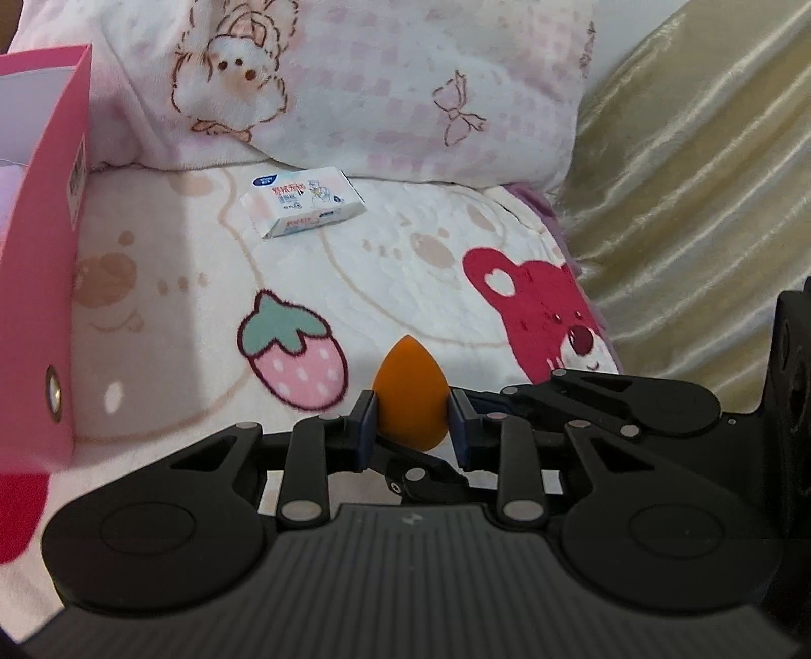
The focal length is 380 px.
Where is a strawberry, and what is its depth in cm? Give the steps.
Position in the image: (294, 355)
Opposite edges: (241, 324), (348, 384)
Apparent size = sqrt((348 - 241)^2 + (384 - 324)^2) = 123 px
Physical size ≈ 7.7 cm
Distance = focal length * physical size / apparent size = 380 * 7.7 / 123 = 23.8 cm
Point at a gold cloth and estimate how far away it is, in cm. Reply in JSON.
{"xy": [698, 203], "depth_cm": 55.8}
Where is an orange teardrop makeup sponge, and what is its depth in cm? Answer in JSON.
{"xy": [411, 395], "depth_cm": 15.8}
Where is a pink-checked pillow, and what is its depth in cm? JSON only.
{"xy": [385, 85], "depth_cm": 28.1}
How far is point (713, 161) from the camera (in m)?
0.524
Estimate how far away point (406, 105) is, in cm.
30.1
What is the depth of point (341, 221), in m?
0.298
